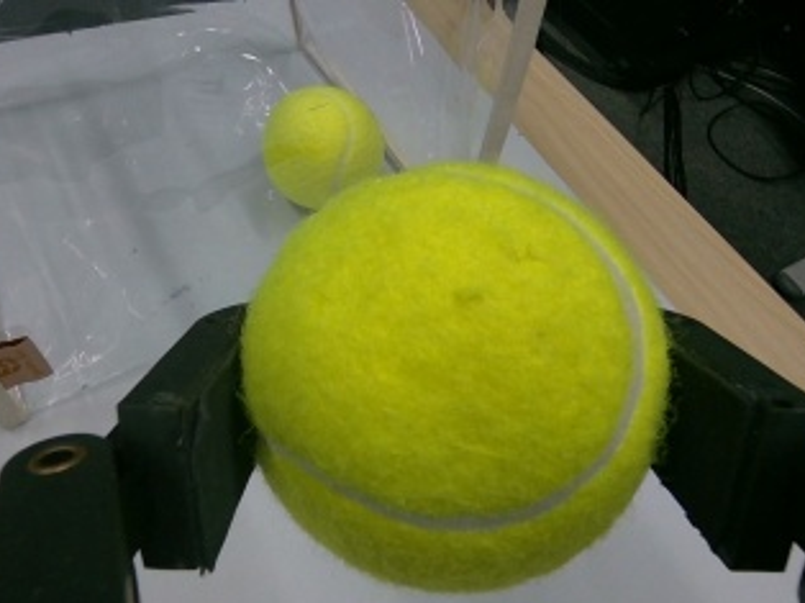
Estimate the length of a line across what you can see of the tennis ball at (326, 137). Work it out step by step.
True size ≈ 6.4 cm
Endpoints: (266, 172), (370, 112)
Size in the image = √((370 - 266)² + (172 - 112)²) = 120 px
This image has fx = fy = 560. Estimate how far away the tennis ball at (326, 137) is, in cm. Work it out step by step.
Depth = focal length × true size / size in the image = 560 × 6.4 / 120 = 29.9 cm
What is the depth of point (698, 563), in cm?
25.4
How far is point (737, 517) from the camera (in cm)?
7.1
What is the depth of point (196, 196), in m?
0.32
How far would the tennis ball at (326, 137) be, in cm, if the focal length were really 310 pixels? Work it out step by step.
Depth = focal length × true size / size in the image = 310 × 6.4 / 120 = 16.5 cm
